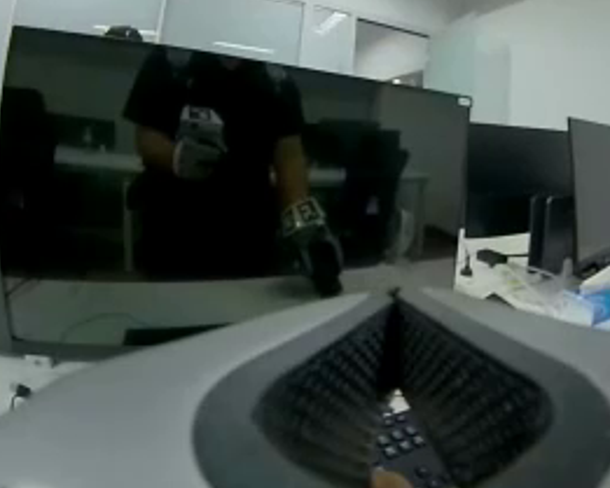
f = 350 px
Query: Pick the nearer of the surface at 566,213 and the surface at 127,1. Answer in a sentence.
Result: The surface at 566,213 is in front.
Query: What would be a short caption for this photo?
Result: Gripper at an office desk with screens
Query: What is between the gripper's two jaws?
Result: A dark object with buttons
Query: Let me know the depth of the monitor at 213,192. Tell me briefly.
Result: Around 40.9 centimetres.
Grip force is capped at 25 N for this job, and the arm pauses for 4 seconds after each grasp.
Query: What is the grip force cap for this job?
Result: The grip force is capped at 25 N.
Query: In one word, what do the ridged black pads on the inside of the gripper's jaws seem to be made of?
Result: Rubber
Query: Need to know the nearer one: the surface at 391,190 or the surface at 319,5. Tell me briefly.
Result: Closer: the surface at 391,190
